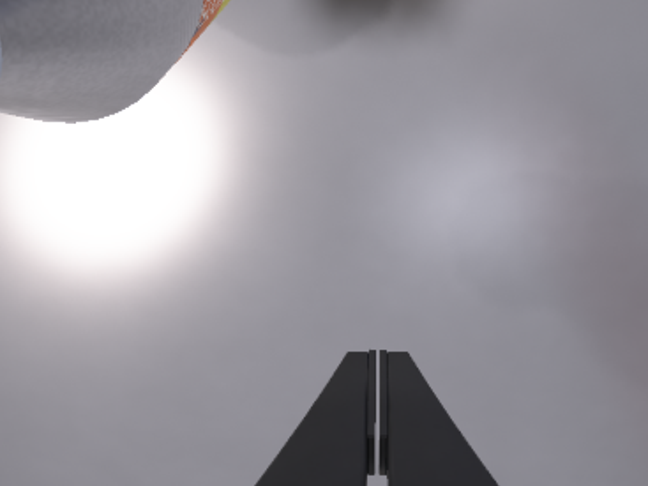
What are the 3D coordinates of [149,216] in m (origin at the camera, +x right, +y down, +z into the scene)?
(-0.081, -0.012, 0.317)

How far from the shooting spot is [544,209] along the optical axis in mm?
299

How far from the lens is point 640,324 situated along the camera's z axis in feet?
1.083

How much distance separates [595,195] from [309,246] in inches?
5.36

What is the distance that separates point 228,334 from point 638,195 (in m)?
0.215

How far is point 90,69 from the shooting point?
128 mm

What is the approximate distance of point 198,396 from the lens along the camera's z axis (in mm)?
378

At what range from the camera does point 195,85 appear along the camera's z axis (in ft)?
0.924

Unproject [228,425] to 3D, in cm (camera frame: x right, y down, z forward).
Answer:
(-5.5, 10.6, 38.9)

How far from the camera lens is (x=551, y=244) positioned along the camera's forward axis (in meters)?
0.309

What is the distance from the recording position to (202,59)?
275mm

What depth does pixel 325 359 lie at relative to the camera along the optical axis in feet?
1.172

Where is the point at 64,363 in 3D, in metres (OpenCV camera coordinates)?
(-0.139, 0.065, 0.371)

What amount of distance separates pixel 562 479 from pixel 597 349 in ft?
0.351

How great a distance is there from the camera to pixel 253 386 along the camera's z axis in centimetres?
37.1
